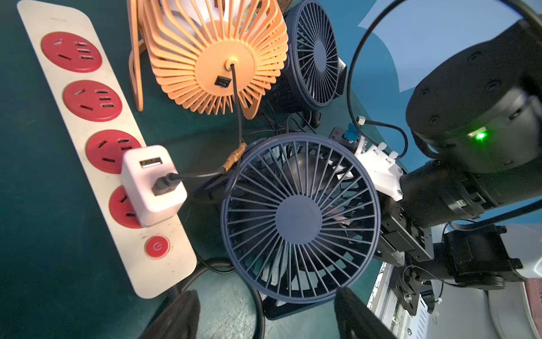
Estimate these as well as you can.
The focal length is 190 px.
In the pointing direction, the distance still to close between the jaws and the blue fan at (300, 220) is 5.3 centimetres.
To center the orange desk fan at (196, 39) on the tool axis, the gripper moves 5.5 centimetres to the left and 10.9 centimetres up.
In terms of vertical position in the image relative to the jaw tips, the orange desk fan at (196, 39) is further up.
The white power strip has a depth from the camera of 13.9 centimetres.
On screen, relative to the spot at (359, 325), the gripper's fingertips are higher.
